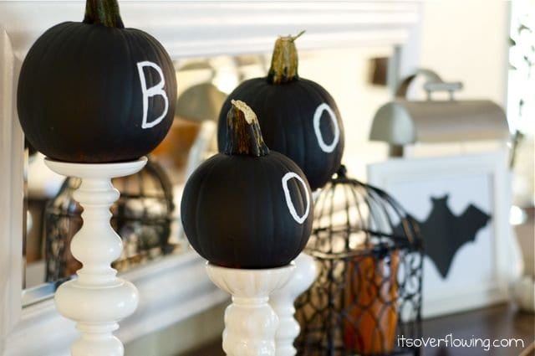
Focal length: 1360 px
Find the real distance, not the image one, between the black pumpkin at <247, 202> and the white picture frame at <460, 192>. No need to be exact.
0.9 m.
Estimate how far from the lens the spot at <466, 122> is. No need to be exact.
2.3 m.
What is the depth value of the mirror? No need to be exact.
2.0 m.
